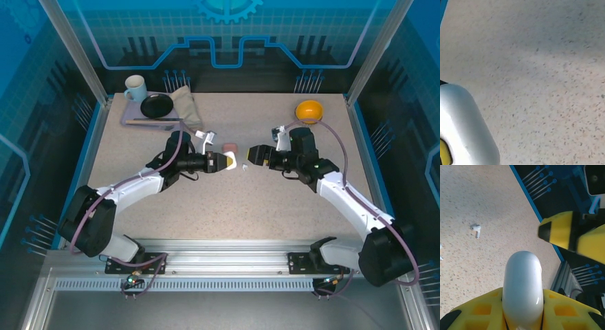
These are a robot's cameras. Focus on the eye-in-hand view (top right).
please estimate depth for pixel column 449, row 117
141 mm

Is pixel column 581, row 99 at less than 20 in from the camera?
yep

